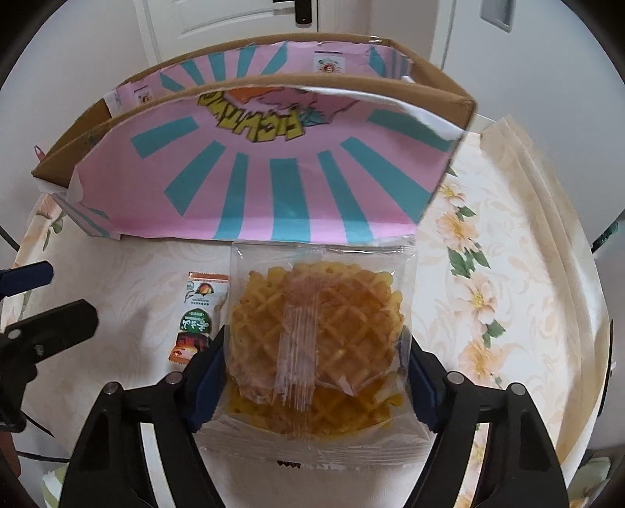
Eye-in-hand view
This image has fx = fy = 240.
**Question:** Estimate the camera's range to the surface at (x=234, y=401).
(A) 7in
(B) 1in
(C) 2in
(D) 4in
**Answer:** D

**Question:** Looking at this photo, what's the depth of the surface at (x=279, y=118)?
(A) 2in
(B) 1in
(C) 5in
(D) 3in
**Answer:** D

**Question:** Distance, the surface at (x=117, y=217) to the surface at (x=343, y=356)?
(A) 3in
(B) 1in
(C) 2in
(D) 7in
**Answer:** D

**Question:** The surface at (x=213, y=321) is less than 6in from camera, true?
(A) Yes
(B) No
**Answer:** A

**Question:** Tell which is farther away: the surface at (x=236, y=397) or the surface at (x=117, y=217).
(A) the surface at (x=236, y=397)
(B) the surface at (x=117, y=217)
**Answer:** B

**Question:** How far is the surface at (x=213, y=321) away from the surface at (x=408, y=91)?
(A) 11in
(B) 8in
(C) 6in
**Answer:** C

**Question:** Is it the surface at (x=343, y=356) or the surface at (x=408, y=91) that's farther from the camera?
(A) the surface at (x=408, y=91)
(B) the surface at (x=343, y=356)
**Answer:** B

